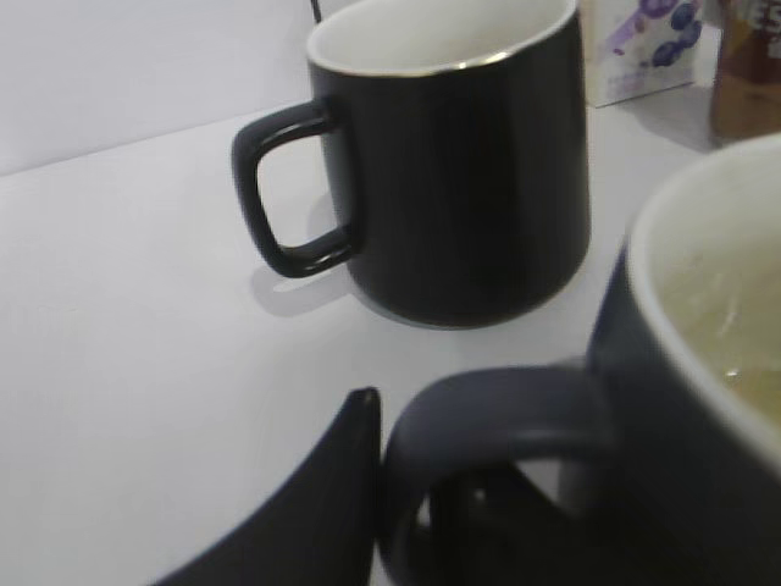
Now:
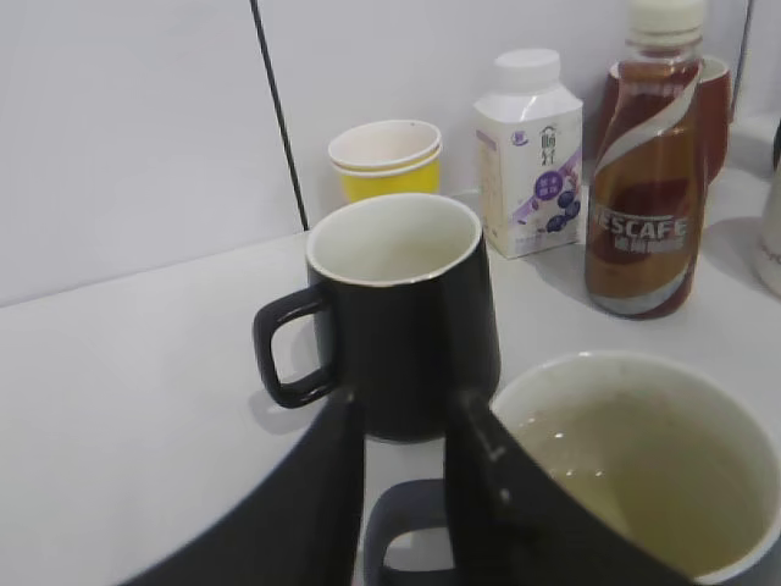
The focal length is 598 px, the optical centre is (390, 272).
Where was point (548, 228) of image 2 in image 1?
[655, 62]
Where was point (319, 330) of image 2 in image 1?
[330, 165]
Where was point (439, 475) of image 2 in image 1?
[503, 371]
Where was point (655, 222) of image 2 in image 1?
out of view
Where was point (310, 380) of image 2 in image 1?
[321, 243]
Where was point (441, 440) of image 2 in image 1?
[505, 325]
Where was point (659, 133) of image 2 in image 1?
out of view
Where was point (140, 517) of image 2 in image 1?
[98, 417]
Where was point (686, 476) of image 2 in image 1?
out of view
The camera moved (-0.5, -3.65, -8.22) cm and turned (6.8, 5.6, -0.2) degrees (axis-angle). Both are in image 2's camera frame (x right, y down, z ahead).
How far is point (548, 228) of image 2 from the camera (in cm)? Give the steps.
Match in image 1: (655, 62)
Lens distortion: small
Corrected for the turn = (655, 62) rotated by (-6.8, -5.6, 0.2) degrees = (581, 146)
Disparity in y = 146 - 228 = -82 px
Pixels from centre = 146 - 272 = -126 px
Depth = (focal length · move down - pixels from centre · move ahead) / disparity = (598 · (-3.65) - (-126) · (-8.22)) / (-82) = (-2182.7 - 1035.72) / (-82) = -3218.42 / (-82) = 39.2 cm
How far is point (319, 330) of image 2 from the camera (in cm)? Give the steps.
Match in image 1: (330, 165)
Lens distortion: small
Corrected for the turn = (330, 165) rotated by (-6.8, -5.6, 0.2) degrees = (272, 236)
Disparity in y = 236 - 330 = -94 px
Pixels from centre = 236 - 272 = -36 px
Depth = (focal length · move down - pixels from centre · move ahead) / disparity = (598 · (-3.65) - (-36) · (-8.22)) / (-94) = (-2182.7 - 295.92) / (-94) = -2478.62 / (-94) = 26.4 cm
